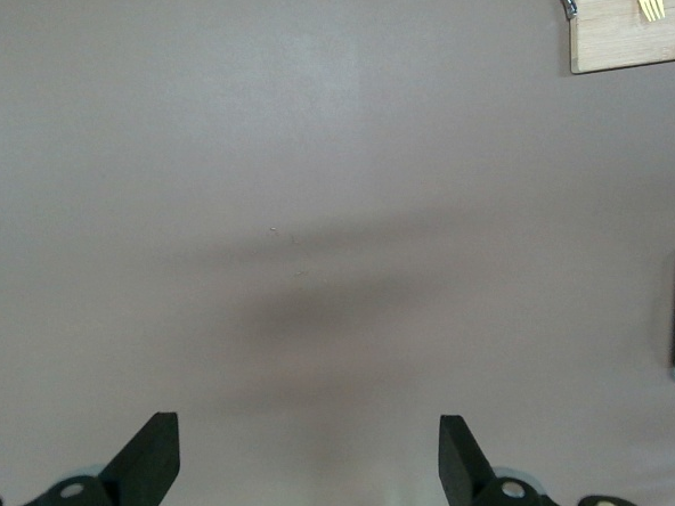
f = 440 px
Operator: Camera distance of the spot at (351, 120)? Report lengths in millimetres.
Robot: 519 millimetres.
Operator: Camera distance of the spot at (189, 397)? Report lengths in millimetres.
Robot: 601 millimetres.
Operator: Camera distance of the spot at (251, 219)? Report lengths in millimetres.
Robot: 543 millimetres.
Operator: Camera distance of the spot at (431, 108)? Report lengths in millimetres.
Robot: 521 millimetres.
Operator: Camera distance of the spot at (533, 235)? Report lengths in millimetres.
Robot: 566 millimetres.
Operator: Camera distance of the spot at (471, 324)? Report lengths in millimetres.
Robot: 594 millimetres.
